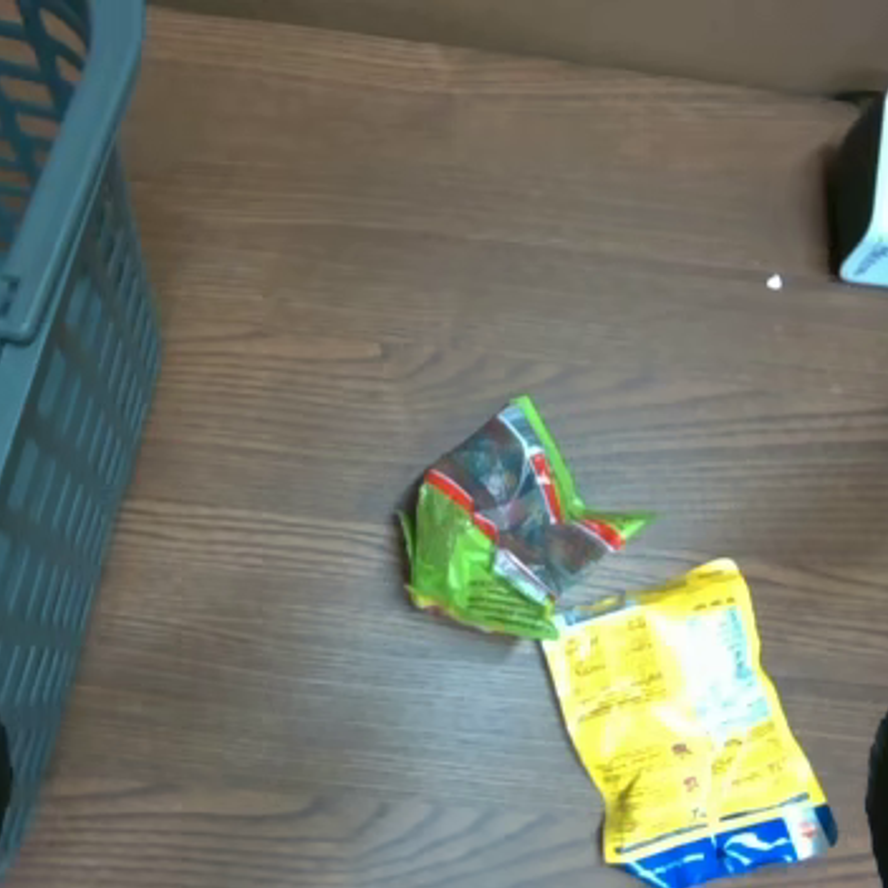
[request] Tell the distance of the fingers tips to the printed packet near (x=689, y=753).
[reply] 0.435m
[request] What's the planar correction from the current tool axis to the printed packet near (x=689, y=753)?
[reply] 0.153m right, then 0.294m down
